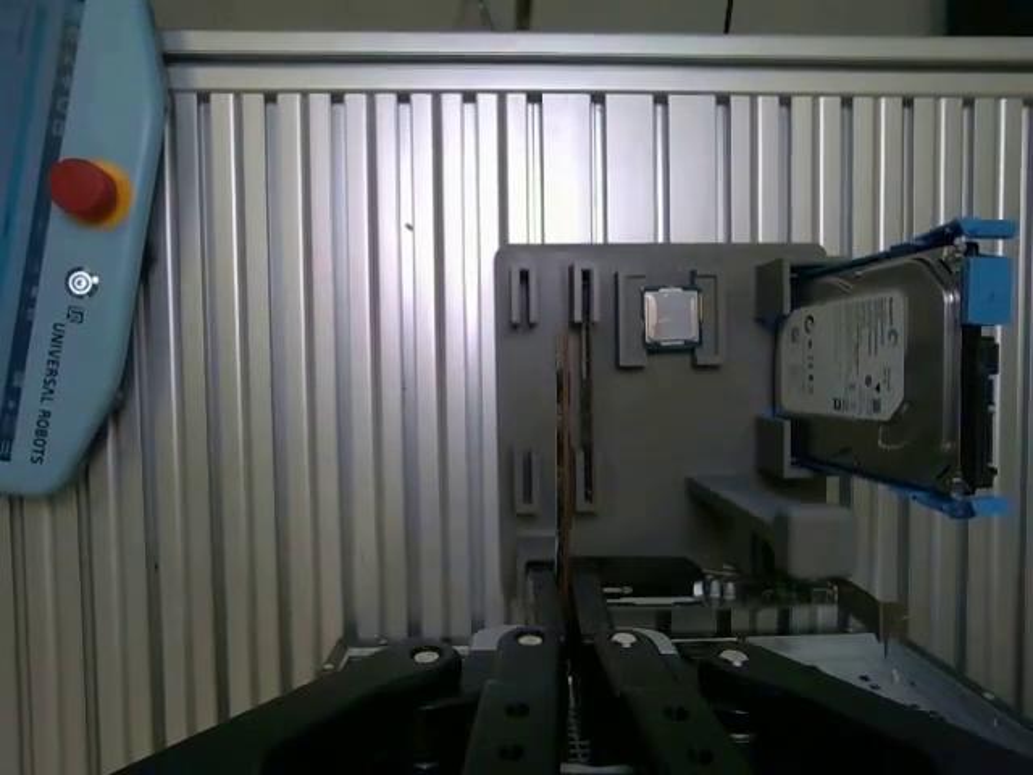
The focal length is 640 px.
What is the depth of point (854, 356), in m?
0.31
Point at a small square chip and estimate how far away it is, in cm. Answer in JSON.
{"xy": [669, 307], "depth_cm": 37.7}
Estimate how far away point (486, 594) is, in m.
0.40
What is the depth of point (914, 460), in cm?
27.2
